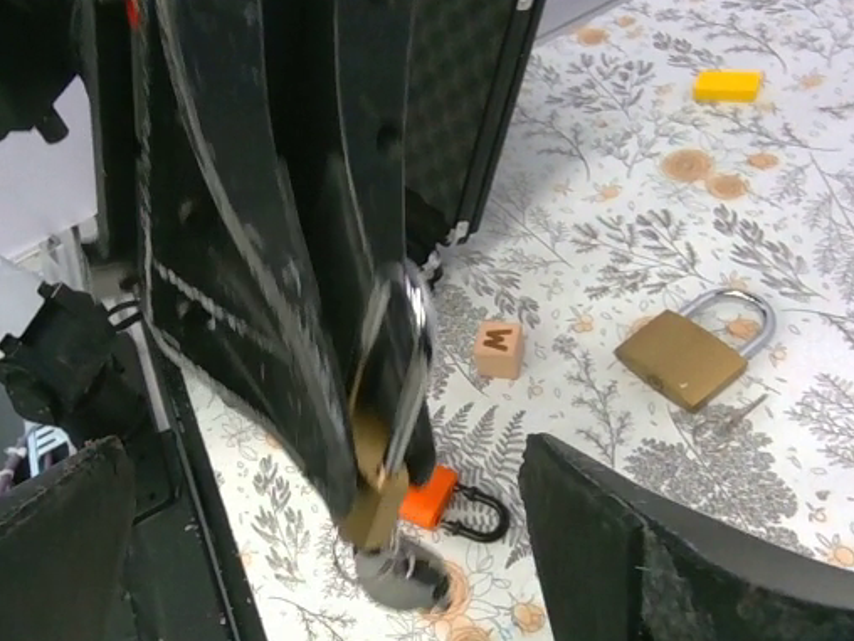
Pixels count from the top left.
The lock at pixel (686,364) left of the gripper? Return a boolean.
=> false
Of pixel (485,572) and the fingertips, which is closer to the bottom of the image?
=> pixel (485,572)
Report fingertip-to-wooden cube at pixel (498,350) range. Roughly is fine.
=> 0.39 m
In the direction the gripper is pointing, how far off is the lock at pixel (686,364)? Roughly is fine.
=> 0.22 m
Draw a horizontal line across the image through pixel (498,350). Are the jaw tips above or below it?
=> below
